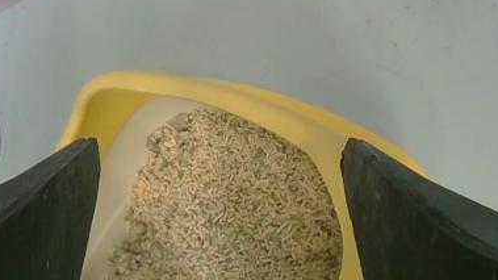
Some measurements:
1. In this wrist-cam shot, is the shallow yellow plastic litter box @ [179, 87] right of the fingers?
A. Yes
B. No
B
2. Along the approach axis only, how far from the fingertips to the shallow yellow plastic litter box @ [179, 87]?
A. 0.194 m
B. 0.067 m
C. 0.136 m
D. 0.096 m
C
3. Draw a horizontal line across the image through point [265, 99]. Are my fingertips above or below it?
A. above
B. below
B
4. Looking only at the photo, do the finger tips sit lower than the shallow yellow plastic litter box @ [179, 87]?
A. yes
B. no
A
